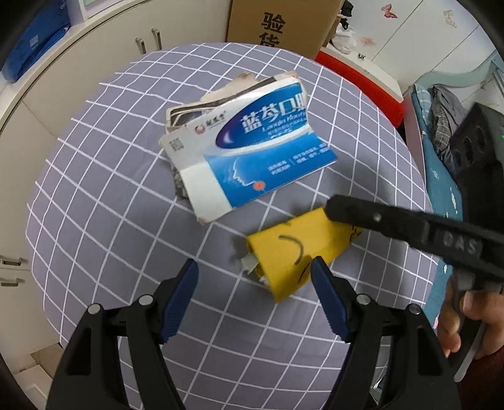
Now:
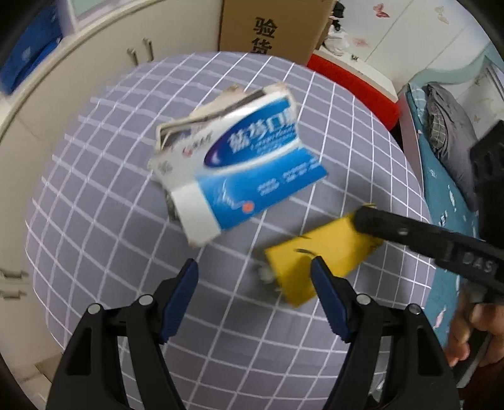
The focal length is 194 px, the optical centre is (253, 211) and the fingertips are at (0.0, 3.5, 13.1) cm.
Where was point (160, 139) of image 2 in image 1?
[170, 120]
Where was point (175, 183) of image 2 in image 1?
[185, 161]
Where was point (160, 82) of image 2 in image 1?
[170, 69]
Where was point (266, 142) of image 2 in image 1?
[277, 125]
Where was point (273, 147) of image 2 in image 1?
[284, 131]
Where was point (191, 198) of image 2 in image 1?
[200, 176]
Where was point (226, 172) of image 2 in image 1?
[237, 153]
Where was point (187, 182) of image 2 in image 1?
[197, 161]
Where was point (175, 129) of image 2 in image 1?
[186, 111]
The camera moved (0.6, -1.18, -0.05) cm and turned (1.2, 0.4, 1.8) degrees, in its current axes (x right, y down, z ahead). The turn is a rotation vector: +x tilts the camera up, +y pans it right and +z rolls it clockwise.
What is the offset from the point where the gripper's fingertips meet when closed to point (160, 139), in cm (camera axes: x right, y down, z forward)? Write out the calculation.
In image 1: (170, 120)
Lens distortion: too large to triangulate
Depth ≈ 17.2 cm
Right of the camera ≈ -9.5 cm
Down from the camera ≈ -7.3 cm
From the fingertips = (right, down, depth) − fingertips = (-9.5, -7.3, 17.2) − (0.0, 3.5, 13.1) = (-9.5, -10.8, 4.1) cm
If I closed now, would that point be between the fingertips? no
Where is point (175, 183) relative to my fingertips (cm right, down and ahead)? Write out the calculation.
In image 1: (185, 161)
Lens distortion: small
With the camera's turn undone = (185, 161) rotated by (-1.2, -0.4, -1.8) degrees = (182, 167)
Parallax in y = 167 − 183 = -16 px
Pixels from centre = 167 − 211 = -44 px
Depth = (focal length × move down − pixels from centre × move ahead) ÷ parallax = (194 × (-1.18) − (-44) × (-0.05)) ÷ (-16) = (-228.92 − 2.2) ÷ (-16) = -231.12 ÷ (-16) = 14.4 cm
Right of the camera ≈ -6.2 cm
Down from the camera ≈ -2.2 cm
From the fingertips = (right, down, depth) − fingertips = (-6.2, -2.2, 14.4) − (0.0, 3.5, 13.1) = (-6.2, -5.7, 1.3) cm
If I closed now, would that point be between the fingertips? no
